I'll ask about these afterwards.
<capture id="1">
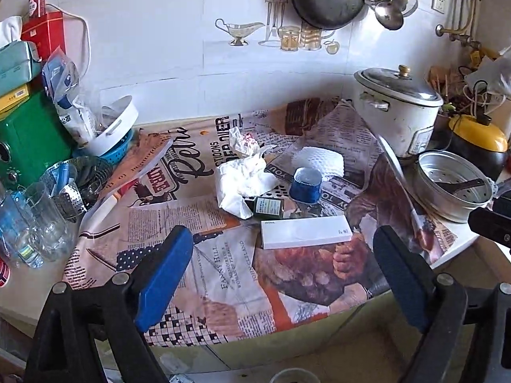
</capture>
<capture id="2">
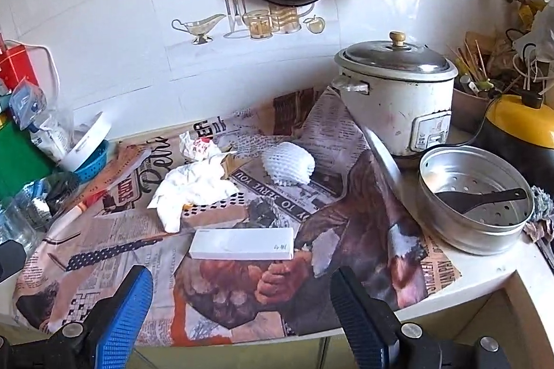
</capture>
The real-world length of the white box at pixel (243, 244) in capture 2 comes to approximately 16 centimeters.
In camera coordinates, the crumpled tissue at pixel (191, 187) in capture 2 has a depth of 53 centimeters.
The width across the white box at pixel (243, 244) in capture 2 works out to 5 centimeters.
